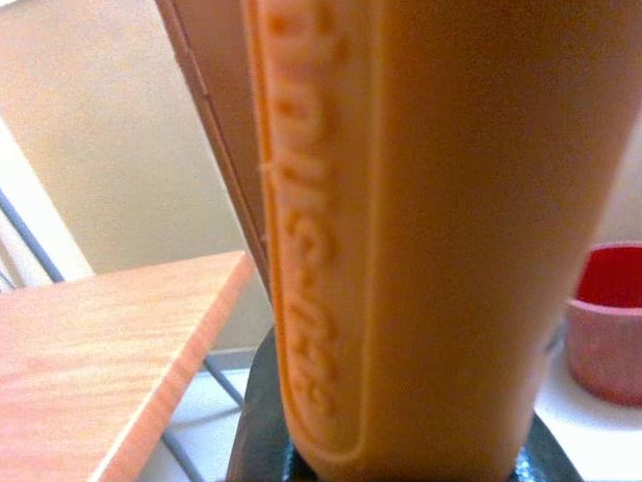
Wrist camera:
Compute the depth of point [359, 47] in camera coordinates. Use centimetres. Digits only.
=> 4.6
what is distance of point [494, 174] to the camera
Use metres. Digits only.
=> 0.046
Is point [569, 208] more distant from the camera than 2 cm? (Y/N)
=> Y
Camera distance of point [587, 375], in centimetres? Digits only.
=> 88.7
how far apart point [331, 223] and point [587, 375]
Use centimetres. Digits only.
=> 104.9
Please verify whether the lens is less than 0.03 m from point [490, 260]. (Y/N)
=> N
